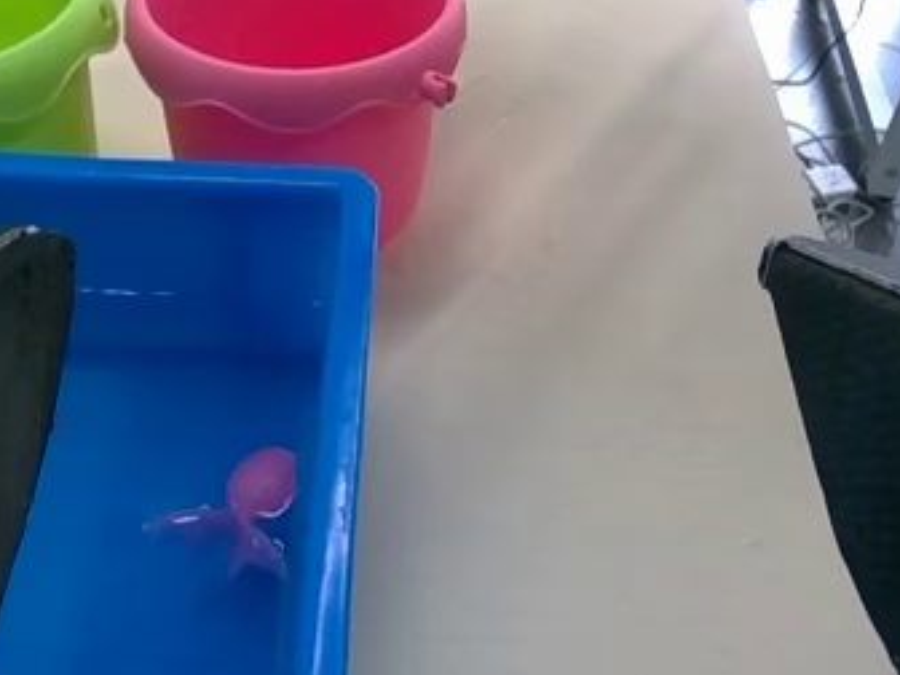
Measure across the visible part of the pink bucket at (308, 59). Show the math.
Physical size ≈ 10.6 cm
Edge pixels: (130, 0), (440, 103)
Size in the image = √((440 - 130)² + (103 - 0)²) = 327 px
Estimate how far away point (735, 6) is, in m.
0.549
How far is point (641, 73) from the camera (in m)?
0.497
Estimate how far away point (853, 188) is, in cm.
149.5
